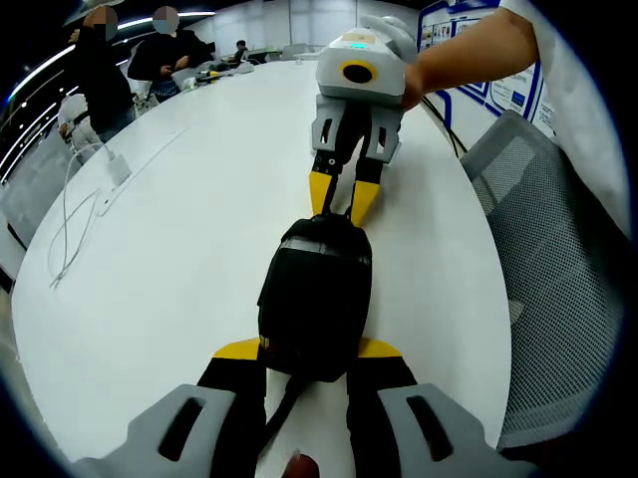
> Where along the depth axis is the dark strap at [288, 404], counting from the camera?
Depth: 4.2 in.
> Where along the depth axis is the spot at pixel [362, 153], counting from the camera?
Depth: 6.8 in.
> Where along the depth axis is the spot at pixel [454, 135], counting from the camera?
Depth: 80.4 in.
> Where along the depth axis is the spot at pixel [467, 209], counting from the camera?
Depth: 8.7 in.
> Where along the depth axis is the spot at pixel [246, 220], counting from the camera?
Depth: 8.0 in.
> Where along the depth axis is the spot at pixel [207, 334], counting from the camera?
Depth: 5.4 in.
